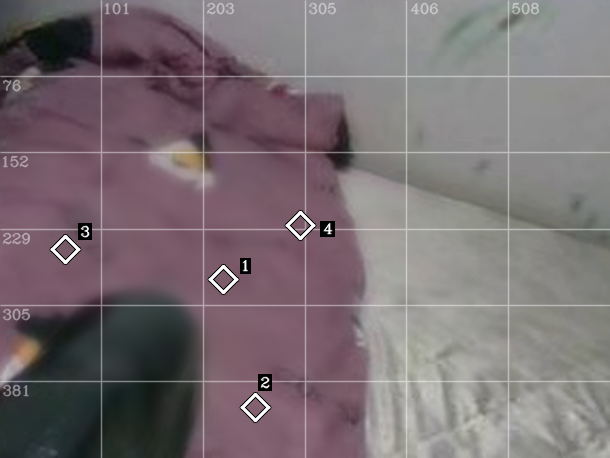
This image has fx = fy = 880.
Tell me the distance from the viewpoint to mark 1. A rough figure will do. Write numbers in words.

Eighty-nine centimetres.

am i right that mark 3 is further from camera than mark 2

Yes.

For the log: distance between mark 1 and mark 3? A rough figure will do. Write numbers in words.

Fifteen centimetres.

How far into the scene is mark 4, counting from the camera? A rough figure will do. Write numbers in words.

One hundred five centimetres.

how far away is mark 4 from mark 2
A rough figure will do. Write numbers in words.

Thirty-six centimetres.

